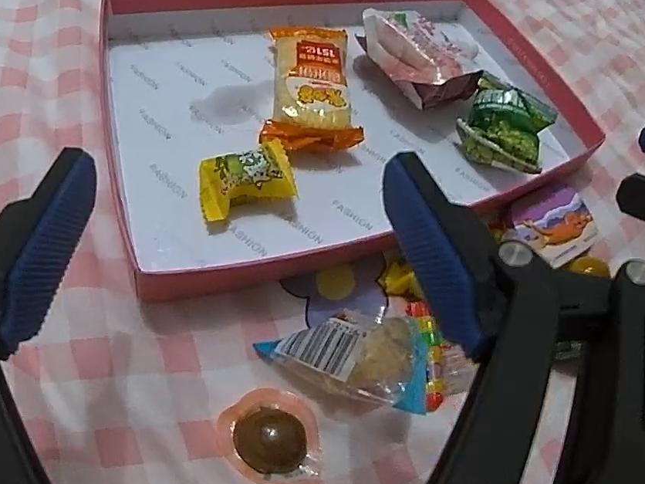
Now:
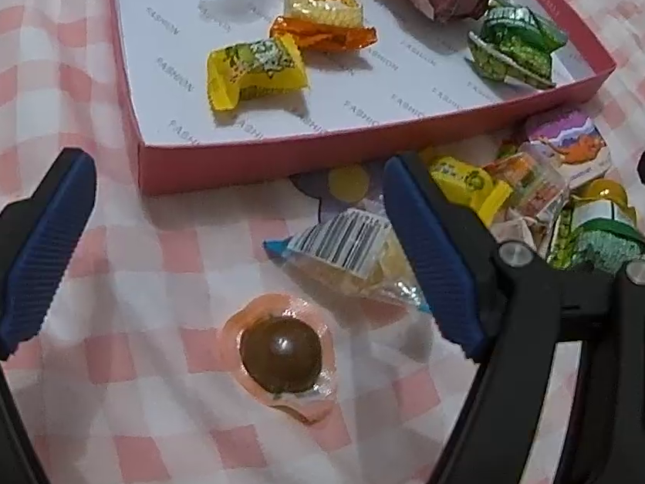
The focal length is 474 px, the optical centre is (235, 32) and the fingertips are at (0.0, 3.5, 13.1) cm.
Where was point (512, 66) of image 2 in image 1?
[499, 153]
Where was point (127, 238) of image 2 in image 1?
[130, 345]
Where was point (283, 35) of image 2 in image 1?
[272, 140]
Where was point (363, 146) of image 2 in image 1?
[349, 254]
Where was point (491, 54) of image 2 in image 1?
[478, 141]
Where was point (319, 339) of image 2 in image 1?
[304, 428]
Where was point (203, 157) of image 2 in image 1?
[196, 279]
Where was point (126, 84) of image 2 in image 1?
[121, 193]
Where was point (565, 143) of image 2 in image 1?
[551, 223]
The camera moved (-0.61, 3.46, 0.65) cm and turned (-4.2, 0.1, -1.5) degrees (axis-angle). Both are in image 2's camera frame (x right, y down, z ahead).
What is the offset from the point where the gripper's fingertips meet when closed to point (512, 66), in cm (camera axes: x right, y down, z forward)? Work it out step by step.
In image 1: (499, 153)
Lens distortion: too large to triangulate
Depth by eye ≈ 22.3 cm
Right of the camera ≈ 14.9 cm
Down from the camera ≈ 1.9 cm
Offset = (right, down, depth) − fingertips = (14.9, 1.9, 22.3) − (0.0, 3.5, 13.1) = (14.9, -1.6, 9.2) cm
Between the fingers? no
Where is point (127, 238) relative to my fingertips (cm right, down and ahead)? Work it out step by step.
In image 1: (130, 345)
Lens distortion: too large to triangulate
Depth by eye ≈ 14.6 cm
Right of the camera ≈ -3.6 cm
Down from the camera ≈ 7.0 cm
Offset = (right, down, depth) − fingertips = (-3.6, 7.0, 14.6) − (0.0, 3.5, 13.1) = (-3.6, 3.5, 1.5) cm
Between the fingers? no
